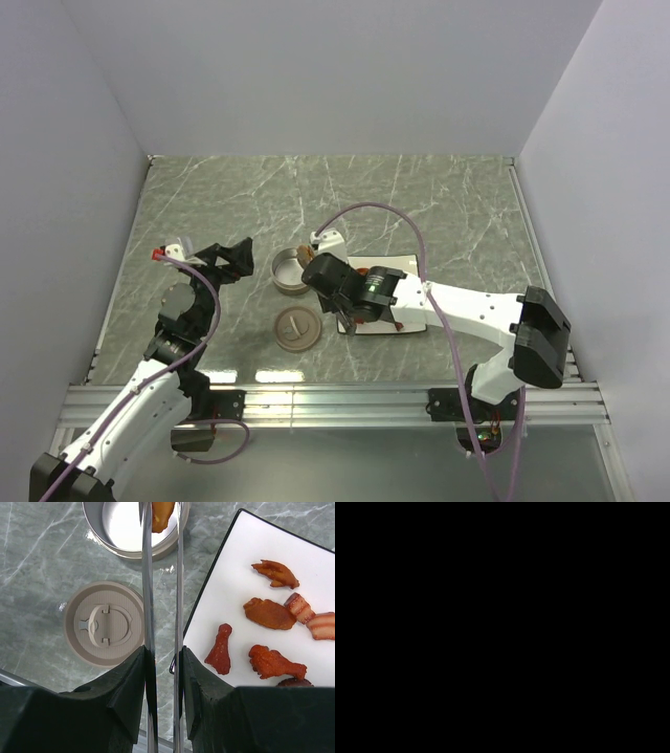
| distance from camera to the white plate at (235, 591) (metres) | 0.257 |
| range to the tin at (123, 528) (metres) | 0.260 |
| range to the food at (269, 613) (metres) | 0.250 |
